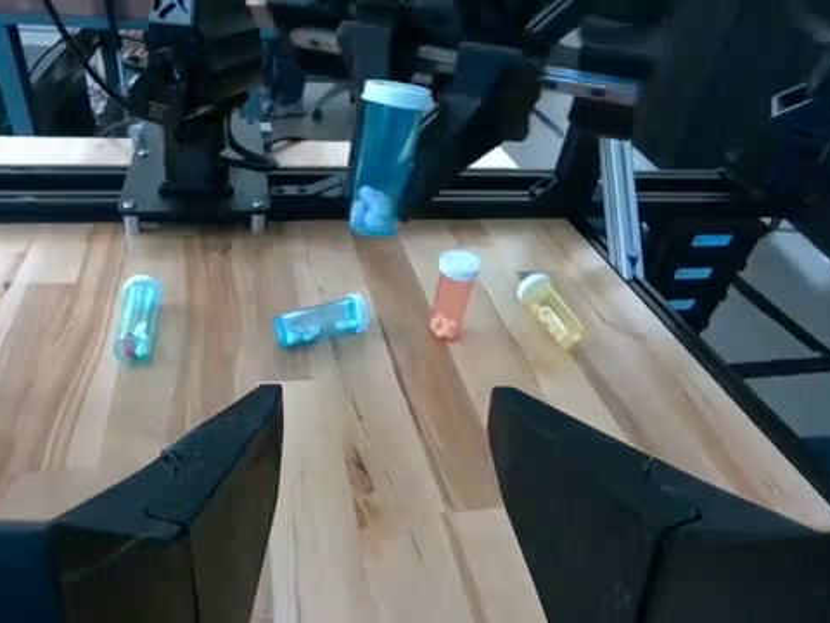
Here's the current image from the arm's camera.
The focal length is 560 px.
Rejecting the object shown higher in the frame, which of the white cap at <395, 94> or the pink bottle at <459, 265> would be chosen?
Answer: the pink bottle
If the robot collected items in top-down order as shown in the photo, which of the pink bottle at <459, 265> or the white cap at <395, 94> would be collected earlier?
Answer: the white cap
